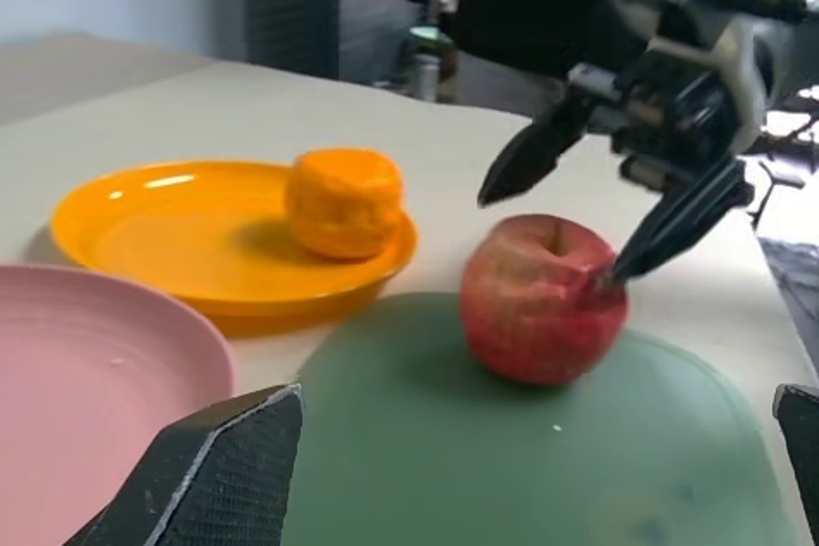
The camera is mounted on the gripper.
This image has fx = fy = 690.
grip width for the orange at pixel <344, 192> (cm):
6
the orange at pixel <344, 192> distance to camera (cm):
37
